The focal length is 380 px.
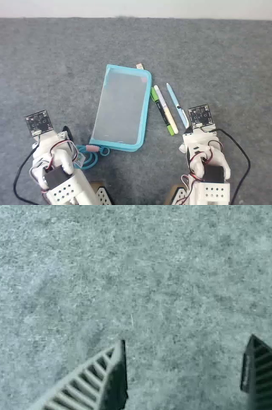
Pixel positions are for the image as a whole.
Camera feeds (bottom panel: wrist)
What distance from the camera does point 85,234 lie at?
0.196 metres

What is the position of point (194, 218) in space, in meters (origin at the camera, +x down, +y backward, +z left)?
(-0.045, -0.191, -0.030)

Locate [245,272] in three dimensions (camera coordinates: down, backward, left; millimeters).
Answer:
(-17, -183, -54)

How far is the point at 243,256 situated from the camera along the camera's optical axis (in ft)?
0.606

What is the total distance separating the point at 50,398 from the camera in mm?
103

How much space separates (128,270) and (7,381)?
3.09 inches

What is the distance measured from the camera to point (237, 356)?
176 millimetres

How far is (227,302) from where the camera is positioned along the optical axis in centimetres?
18.1

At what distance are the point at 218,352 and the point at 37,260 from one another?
4.00 inches

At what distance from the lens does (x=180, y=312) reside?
0.602 feet

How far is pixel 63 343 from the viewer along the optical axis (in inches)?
7.40

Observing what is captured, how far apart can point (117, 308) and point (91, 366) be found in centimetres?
7.2

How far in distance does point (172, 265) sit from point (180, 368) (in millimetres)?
50

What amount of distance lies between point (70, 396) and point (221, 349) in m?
0.093

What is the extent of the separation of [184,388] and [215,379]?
15 millimetres

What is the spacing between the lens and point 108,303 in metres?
0.188

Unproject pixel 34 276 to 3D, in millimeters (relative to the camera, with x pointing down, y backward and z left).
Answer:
(-15, -195, 51)

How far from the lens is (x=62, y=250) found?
196 millimetres
